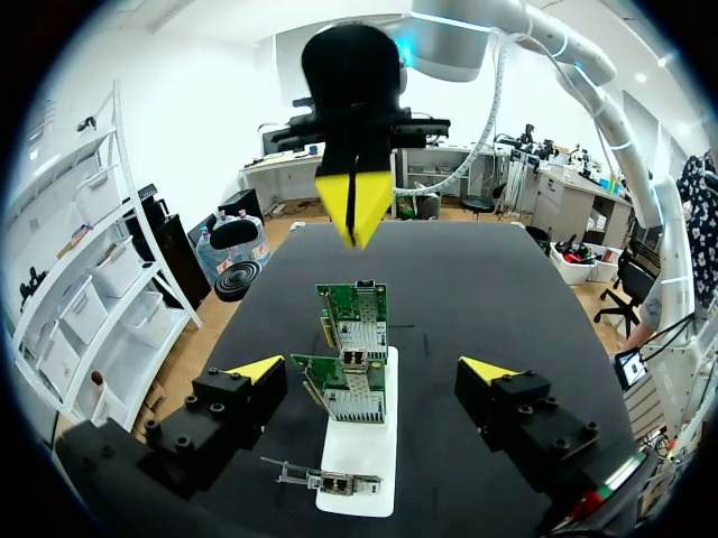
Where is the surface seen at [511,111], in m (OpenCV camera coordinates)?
(1.745, -2.015, 2.009)

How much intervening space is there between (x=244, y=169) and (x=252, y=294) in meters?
2.539

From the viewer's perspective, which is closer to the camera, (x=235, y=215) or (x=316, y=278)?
(x=316, y=278)

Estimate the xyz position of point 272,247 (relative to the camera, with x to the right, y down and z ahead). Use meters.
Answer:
(-0.968, -0.267, 2.187)

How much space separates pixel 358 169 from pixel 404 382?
10.06 inches

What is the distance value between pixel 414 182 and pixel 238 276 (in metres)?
2.075

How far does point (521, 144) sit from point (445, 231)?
2115mm

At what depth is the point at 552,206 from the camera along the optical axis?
1.418 metres

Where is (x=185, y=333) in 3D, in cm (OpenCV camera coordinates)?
(-135.1, 43.6, 130.2)

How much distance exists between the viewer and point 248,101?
7.016 ft

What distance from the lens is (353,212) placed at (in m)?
0.126

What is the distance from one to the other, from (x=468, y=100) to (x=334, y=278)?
115.31 inches

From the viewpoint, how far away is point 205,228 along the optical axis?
5.131 ft

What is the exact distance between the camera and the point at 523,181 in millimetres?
1863

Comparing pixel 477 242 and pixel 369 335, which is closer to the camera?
pixel 369 335

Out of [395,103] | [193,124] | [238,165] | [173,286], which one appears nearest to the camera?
[395,103]

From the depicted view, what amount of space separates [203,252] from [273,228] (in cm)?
106.4

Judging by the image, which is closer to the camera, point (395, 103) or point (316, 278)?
point (395, 103)

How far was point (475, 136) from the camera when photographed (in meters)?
2.338

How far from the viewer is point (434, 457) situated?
19.3 centimetres

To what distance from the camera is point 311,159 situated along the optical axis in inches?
86.73

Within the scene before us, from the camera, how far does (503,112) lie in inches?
81.28

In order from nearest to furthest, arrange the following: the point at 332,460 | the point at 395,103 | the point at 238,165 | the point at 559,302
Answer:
the point at 395,103 → the point at 332,460 → the point at 559,302 → the point at 238,165
